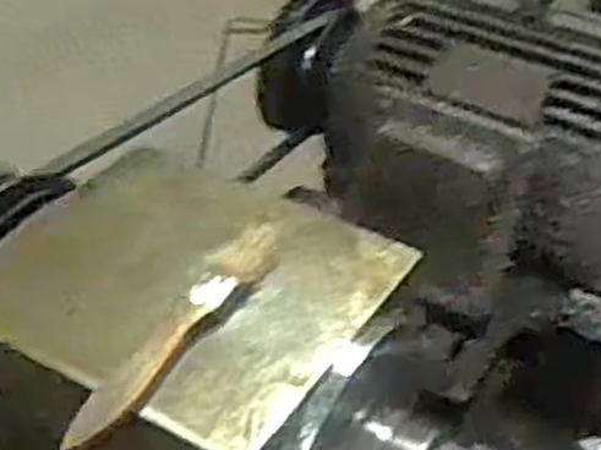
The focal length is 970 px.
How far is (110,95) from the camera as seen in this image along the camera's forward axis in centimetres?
118.2

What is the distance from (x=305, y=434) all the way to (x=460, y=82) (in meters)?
0.358

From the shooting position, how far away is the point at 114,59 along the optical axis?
1.189 meters

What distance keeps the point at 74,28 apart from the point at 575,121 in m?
0.698

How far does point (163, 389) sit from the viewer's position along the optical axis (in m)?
0.386

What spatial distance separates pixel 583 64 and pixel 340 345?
34.3 cm

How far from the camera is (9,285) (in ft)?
1.447

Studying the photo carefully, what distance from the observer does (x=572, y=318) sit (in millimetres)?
876

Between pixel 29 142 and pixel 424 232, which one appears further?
pixel 29 142

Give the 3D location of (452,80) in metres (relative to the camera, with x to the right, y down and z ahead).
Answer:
(0.107, -0.102, 0.681)

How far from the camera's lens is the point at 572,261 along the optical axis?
0.689m

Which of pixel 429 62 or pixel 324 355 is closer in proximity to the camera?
pixel 324 355

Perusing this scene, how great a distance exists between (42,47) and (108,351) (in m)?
0.803

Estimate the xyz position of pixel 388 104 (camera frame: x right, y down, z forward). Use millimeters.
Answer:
(62, -84, 676)

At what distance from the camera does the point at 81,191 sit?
51.0 centimetres

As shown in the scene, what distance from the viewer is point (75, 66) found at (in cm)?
116.7

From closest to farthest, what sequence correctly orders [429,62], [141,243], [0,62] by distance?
[141,243] → [429,62] → [0,62]

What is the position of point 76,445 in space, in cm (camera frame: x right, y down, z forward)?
(-8.3, 8.2, 35.7)

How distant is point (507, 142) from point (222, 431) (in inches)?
12.98

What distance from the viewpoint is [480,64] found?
0.681m

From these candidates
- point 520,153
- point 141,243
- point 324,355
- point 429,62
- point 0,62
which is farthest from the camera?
point 0,62

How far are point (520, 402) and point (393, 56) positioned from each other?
1.654 feet

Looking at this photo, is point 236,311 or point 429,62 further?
point 429,62
